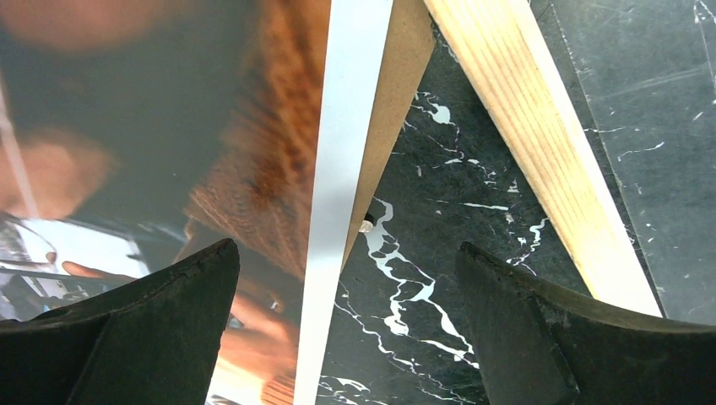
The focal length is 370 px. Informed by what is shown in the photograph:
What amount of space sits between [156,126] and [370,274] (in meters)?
0.113

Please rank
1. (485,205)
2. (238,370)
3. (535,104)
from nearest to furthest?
(535,104) → (485,205) → (238,370)

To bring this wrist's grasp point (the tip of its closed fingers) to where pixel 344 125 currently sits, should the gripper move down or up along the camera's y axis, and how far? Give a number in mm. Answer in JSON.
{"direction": "up", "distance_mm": 45}

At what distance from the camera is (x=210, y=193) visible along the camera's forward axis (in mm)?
153

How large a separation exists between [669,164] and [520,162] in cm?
5.9

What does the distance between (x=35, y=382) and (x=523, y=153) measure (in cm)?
11.8

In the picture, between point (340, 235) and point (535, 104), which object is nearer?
point (535, 104)

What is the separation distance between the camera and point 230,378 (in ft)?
0.900

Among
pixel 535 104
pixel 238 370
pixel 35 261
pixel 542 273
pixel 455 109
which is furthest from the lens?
pixel 238 370

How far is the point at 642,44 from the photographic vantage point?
0.100 m

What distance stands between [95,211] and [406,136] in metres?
0.147

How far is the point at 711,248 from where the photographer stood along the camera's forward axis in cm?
14.4

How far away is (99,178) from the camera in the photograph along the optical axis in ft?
0.507

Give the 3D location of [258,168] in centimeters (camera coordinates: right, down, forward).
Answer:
(-3.6, -1.5, 14.0)

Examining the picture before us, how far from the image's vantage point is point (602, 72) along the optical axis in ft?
0.347

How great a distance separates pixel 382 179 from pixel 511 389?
81mm

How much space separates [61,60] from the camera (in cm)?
12.1

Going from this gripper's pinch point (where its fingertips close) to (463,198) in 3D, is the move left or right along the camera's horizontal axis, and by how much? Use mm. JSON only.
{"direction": "right", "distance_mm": 46}

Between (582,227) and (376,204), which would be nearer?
(582,227)

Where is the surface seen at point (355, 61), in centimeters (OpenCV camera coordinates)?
(0.1, -4.3, 10.8)

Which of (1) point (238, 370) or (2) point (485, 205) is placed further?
(1) point (238, 370)

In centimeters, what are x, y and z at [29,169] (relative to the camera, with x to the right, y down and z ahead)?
(-13.9, -1.6, 15.5)

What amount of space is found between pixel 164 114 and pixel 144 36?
27mm

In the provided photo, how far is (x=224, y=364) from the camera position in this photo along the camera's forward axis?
10.22 inches

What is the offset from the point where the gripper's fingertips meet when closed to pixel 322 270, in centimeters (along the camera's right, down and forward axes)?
(-1.1, 1.3, 2.7)

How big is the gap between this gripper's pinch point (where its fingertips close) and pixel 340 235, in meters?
0.010

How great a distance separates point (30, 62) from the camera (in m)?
0.123
